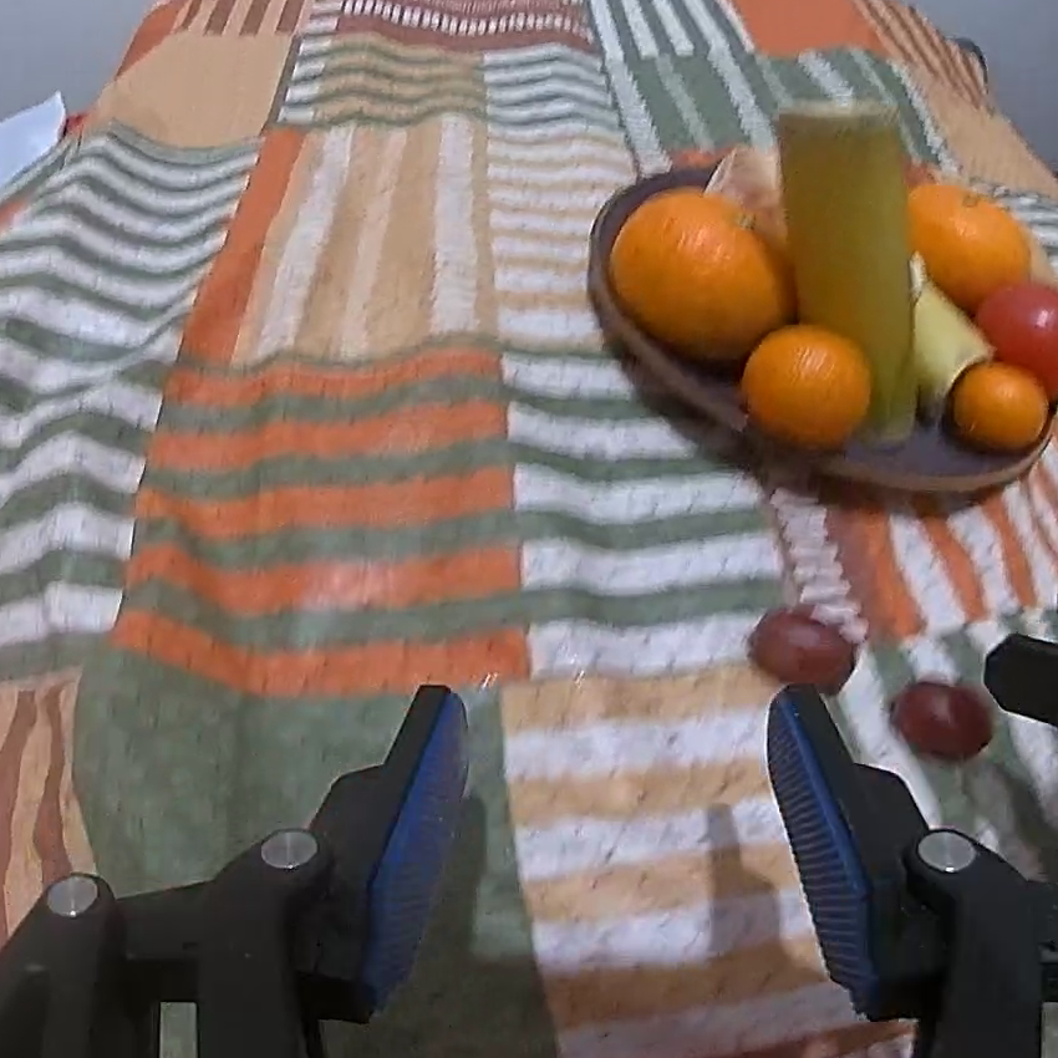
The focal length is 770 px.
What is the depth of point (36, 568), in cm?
17.2
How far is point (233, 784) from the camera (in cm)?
14.4
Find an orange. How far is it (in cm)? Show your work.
Position in the image: (706, 289)
Endpoints: (643, 328), (750, 229)
Size in pixels = √((750 − 643)² + (328 − 229)²) = 146 px
True size ≈ 4.6 cm
Depth = focal length × true size / size in pixels = 770 × 4.6 / 146 = 24.3 cm
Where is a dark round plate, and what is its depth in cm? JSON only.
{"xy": [927, 463], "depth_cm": 24.6}
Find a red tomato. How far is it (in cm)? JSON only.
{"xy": [1031, 323], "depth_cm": 24.5}
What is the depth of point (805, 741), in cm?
9.8
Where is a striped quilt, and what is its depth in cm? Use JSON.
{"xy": [249, 430], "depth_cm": 21.7}
